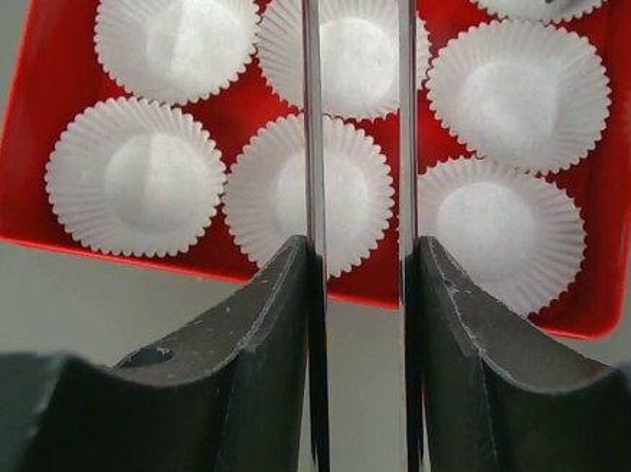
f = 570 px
### left or right: which way must the tray at 58,81 be moved to line up with the gripper?
Right

### Would moving the gripper ahead by 6 centimeters carry its fingertips past the tray at 58,81?
No

